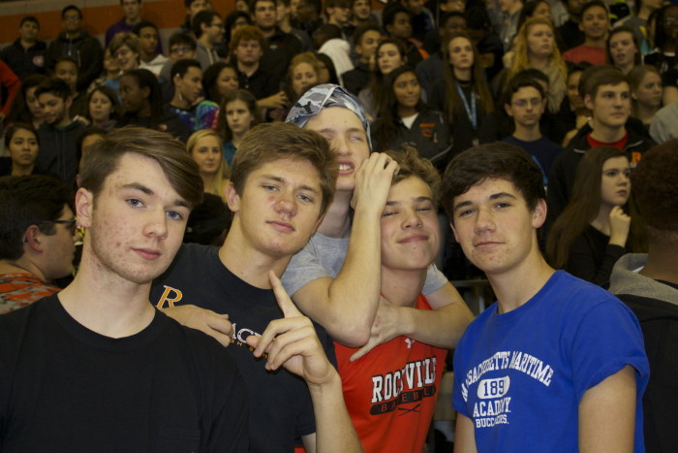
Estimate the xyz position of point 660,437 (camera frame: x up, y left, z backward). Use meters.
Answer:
(-0.73, -1.11, -2.67)

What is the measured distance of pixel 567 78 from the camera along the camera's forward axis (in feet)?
27.6

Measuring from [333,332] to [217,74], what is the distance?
6.35 metres

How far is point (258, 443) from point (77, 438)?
2.54 feet

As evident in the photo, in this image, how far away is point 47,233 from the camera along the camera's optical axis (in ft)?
14.0

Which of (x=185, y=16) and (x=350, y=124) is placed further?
(x=185, y=16)

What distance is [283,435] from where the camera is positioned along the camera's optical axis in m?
2.83

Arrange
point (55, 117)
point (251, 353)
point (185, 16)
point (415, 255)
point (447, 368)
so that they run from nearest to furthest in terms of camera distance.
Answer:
1. point (251, 353)
2. point (415, 255)
3. point (447, 368)
4. point (55, 117)
5. point (185, 16)

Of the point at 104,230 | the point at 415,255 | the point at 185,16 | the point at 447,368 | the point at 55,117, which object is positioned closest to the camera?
the point at 104,230

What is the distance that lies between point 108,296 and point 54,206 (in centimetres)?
218

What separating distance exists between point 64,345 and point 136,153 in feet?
2.16

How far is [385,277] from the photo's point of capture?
352cm

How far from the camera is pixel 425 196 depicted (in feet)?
11.6

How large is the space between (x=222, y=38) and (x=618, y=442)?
9693 mm

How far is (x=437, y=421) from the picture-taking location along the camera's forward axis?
5164 millimetres

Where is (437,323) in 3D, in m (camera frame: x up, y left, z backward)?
(-0.43, -0.43, -3.40)

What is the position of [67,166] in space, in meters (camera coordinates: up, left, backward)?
(0.65, 2.95, -8.38)

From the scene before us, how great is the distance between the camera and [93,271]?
94.0 inches

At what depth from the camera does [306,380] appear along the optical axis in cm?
272

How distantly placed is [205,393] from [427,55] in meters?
7.97

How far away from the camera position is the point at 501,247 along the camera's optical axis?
288 centimetres

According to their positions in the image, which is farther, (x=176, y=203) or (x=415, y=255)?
(x=415, y=255)

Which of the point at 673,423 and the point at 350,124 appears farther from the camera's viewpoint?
the point at 350,124
